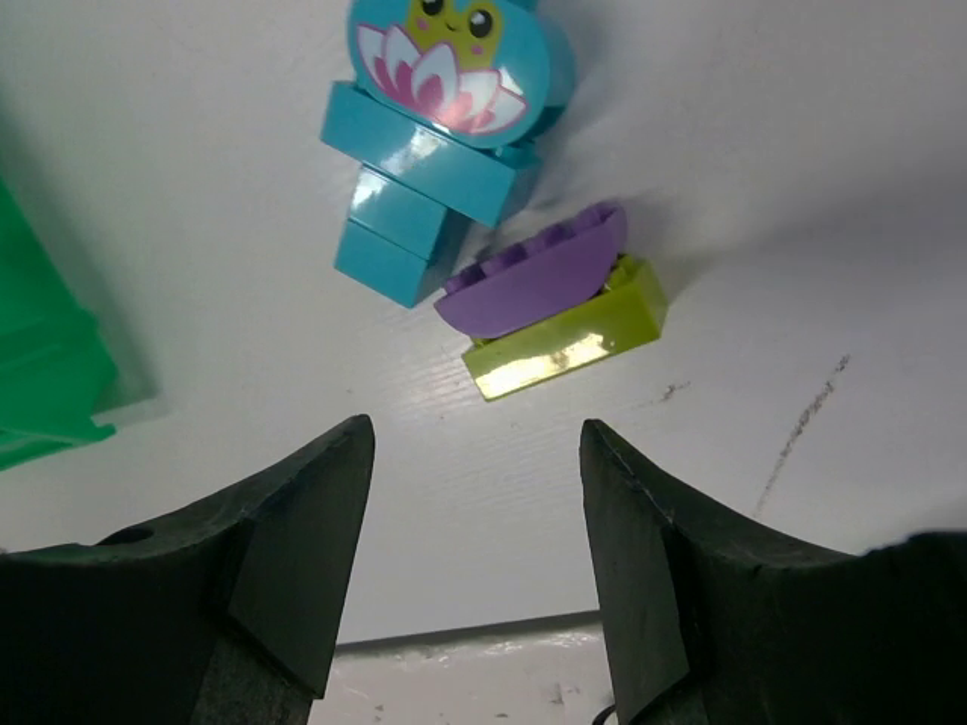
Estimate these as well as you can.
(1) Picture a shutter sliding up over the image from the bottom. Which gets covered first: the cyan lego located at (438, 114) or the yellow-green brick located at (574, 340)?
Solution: The yellow-green brick.
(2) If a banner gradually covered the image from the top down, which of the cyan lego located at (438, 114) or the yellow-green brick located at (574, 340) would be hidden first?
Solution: The cyan lego.
